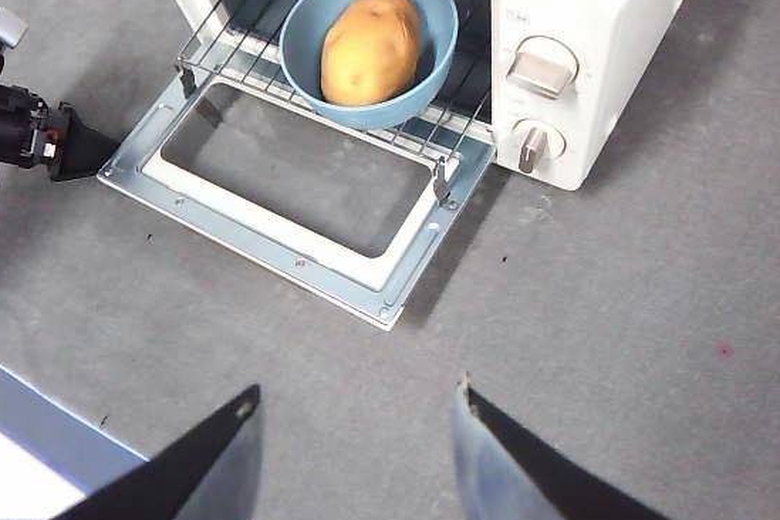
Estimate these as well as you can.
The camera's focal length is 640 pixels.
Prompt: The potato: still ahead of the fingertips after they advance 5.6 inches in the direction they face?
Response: yes

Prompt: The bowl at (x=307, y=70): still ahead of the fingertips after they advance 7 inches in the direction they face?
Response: yes

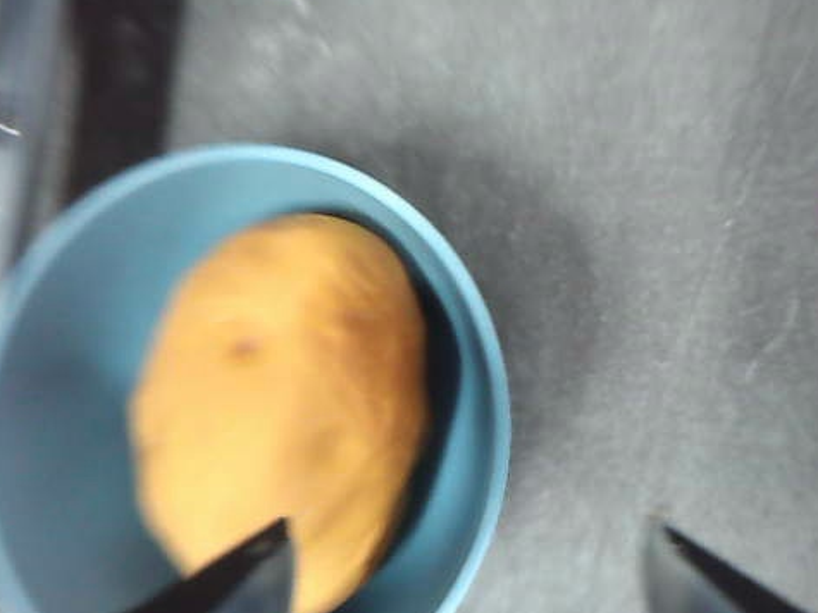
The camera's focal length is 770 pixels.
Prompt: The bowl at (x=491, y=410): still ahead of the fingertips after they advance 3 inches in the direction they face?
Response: no

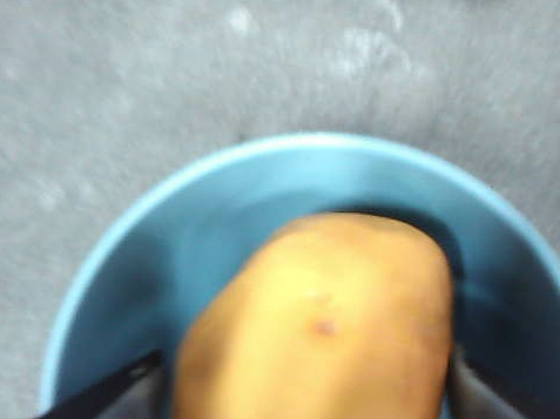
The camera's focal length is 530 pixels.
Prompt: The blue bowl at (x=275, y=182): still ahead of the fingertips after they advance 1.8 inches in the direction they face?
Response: no

